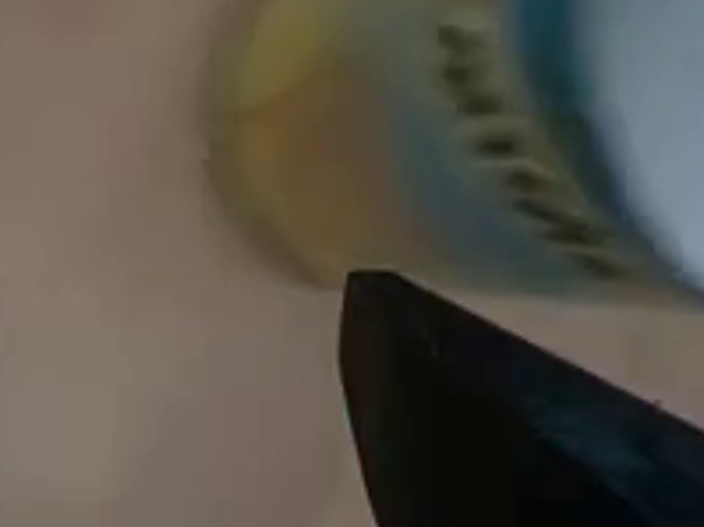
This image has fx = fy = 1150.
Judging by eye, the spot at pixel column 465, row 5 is 0.168 m from the camera.
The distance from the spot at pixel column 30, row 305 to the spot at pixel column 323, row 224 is 0.055 m.
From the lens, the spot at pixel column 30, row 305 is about 0.206 m away.
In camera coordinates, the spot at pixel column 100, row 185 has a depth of 0.213 m.
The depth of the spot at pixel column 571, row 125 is 0.153 m.
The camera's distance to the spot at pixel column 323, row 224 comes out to 0.210 m.
